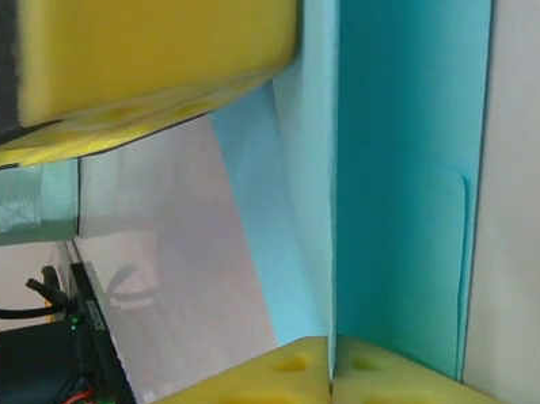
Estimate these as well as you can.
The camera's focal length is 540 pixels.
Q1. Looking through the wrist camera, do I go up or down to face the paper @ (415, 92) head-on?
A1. Up.

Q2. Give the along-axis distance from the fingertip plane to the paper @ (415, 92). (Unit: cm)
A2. Roughly 1.0 centimeters.

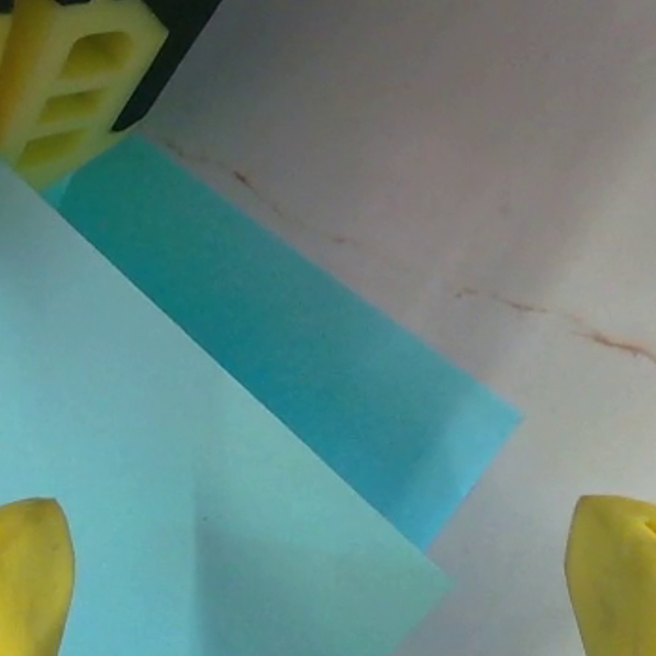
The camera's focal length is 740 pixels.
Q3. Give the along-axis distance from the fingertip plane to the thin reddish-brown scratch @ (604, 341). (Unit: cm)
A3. Roughly 3.9 centimeters.

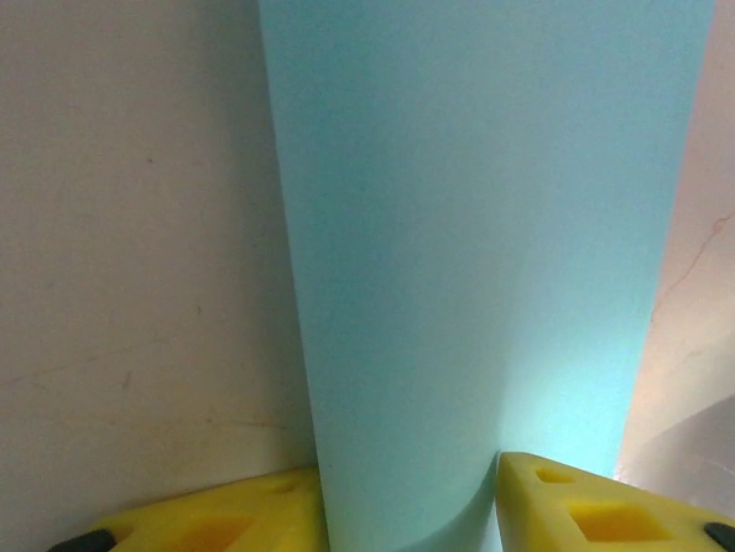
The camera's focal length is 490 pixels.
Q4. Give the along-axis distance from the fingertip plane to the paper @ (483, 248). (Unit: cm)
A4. Roughly 0.7 centimeters.

